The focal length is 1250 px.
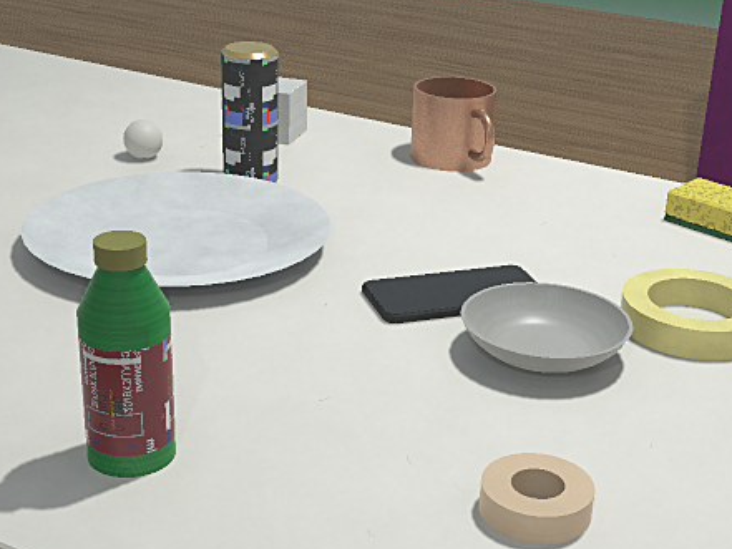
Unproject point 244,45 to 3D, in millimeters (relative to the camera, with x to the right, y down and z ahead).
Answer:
(-114, -216, 1184)

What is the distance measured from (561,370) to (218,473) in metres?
0.26

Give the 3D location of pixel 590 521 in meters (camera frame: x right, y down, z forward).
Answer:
(0.131, 0.144, 0.722)

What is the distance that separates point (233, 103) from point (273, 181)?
88 millimetres

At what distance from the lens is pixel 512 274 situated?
1.03m

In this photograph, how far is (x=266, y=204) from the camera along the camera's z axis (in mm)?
1146

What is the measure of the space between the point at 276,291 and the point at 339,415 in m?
0.20

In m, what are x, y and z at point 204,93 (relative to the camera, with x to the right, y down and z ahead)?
(-0.193, -0.217, 1.508)

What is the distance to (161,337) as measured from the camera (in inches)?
28.82

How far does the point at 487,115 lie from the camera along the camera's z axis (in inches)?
48.86

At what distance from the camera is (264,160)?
47.29 inches

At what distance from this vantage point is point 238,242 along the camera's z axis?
108.2cm

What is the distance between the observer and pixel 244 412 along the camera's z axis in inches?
32.67

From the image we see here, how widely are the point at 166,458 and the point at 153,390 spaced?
5.2 centimetres

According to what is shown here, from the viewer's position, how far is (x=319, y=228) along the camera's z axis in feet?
3.55

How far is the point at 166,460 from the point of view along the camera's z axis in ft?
2.52
